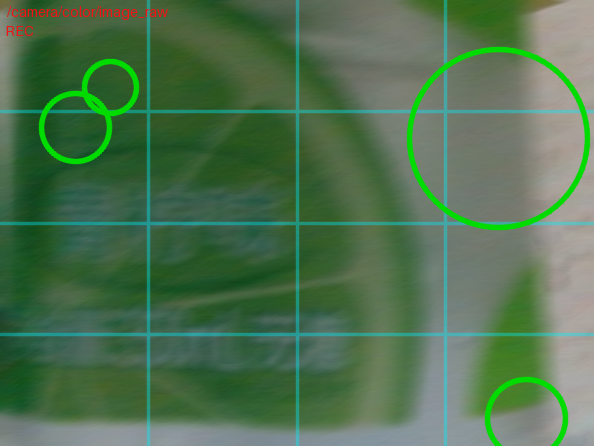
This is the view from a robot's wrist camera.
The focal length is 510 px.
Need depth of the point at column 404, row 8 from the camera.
4.9 centimetres

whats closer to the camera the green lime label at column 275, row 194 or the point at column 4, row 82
the green lime label at column 275, row 194

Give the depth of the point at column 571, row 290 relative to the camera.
10.7 centimetres

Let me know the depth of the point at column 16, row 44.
9.1 centimetres

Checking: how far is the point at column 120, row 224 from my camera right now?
5.1 centimetres

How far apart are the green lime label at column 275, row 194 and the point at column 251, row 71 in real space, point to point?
1.2 centimetres

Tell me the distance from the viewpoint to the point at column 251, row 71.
4.8 centimetres

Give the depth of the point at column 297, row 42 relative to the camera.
4.8 centimetres

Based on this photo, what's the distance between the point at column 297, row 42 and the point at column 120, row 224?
2.5 centimetres

